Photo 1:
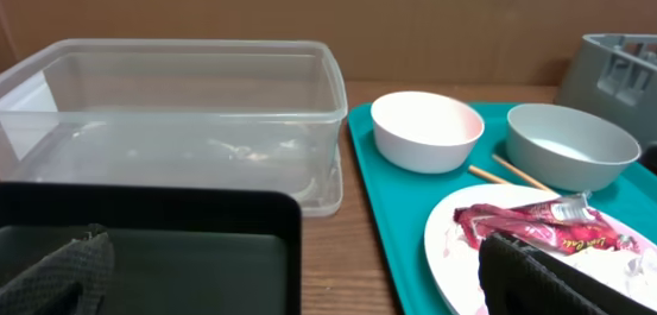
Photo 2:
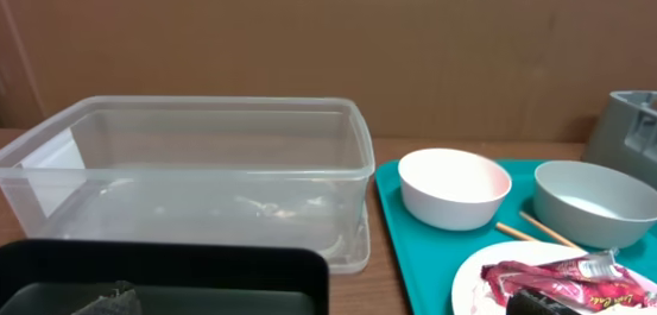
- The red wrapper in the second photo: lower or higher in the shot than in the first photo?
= lower
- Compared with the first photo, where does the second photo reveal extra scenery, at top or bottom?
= top
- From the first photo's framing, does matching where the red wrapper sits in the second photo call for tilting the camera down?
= no
